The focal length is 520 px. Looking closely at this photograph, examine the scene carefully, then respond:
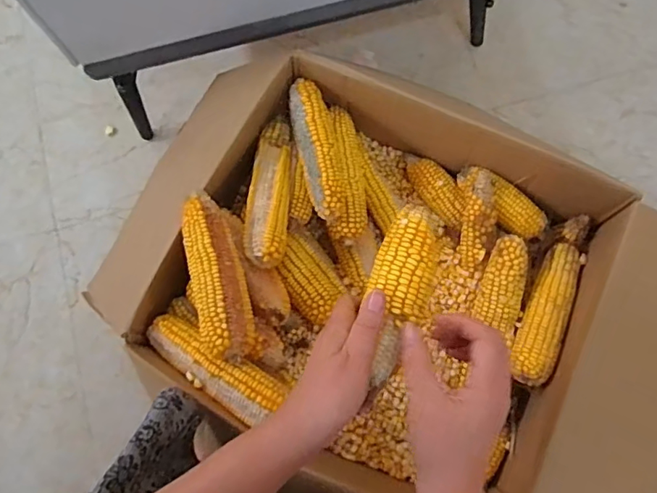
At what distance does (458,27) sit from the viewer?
96.6 centimetres

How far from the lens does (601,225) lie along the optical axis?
26.28 inches

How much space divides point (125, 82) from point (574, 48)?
79.9 centimetres

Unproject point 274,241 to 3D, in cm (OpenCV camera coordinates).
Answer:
(-6.0, -0.6, 58.2)

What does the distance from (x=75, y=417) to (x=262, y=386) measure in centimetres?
44.2

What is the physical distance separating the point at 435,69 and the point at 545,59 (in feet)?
0.676

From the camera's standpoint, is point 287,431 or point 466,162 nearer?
point 287,431

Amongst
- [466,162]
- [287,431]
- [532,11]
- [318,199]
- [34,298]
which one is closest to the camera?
[287,431]

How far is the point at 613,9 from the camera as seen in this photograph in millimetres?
974

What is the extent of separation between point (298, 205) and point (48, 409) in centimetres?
52.3

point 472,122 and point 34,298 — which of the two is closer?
point 472,122

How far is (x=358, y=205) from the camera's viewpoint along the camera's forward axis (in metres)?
0.655

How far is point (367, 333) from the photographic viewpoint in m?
0.379

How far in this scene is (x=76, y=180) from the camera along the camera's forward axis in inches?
36.52

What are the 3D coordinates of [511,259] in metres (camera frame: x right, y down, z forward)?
(0.221, 0.016, 0.625)

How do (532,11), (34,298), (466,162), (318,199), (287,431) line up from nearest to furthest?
(287,431) < (318,199) < (466,162) < (34,298) < (532,11)

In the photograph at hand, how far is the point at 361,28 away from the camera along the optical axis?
0.969m

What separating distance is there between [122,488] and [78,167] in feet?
2.184

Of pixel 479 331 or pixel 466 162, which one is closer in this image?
pixel 479 331

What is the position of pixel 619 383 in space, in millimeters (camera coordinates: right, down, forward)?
(329, 154, 582)

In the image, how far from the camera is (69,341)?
861mm

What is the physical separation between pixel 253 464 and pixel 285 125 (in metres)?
0.461

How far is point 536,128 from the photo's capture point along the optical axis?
93.1cm
